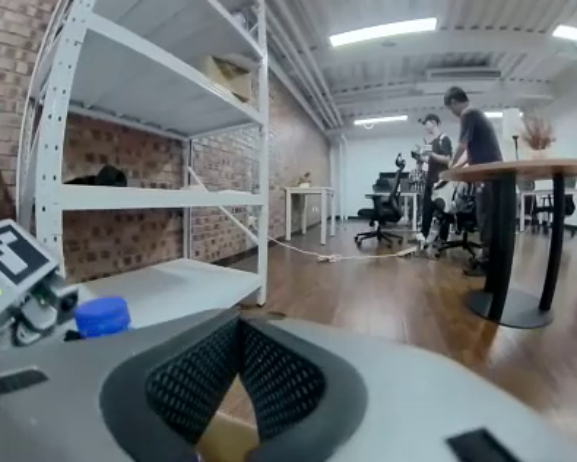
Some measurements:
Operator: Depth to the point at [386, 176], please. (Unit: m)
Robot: 5.39 meters.
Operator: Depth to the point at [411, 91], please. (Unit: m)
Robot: 3.66 meters.
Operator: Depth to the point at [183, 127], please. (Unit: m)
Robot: 1.08 meters.
